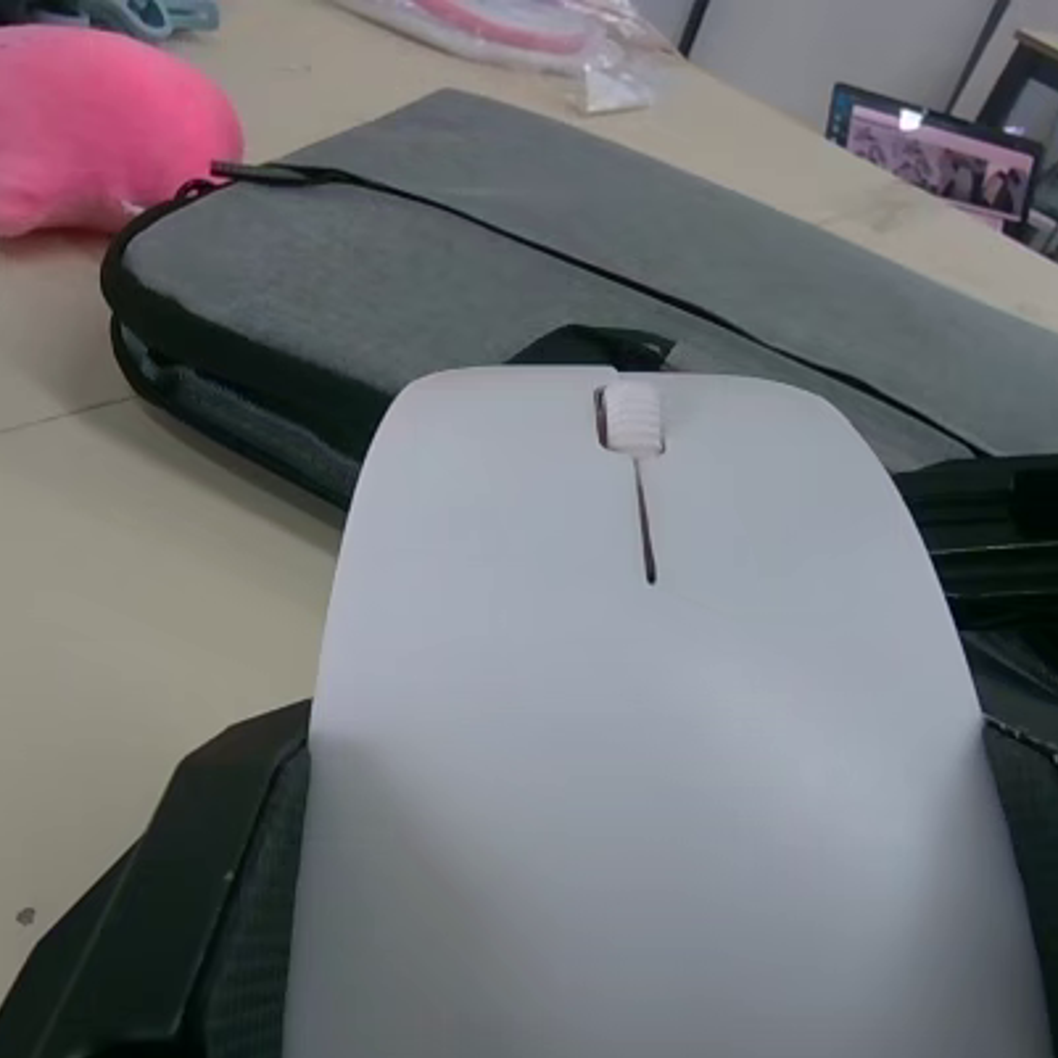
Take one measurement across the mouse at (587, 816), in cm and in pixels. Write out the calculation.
True size ≈ 5.0 cm
Edges: (307, 816), (1001, 816)
Size in pixels = 1001 - 307 = 694 px
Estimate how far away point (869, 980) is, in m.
0.07
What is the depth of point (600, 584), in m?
0.09
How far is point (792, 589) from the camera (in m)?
0.09
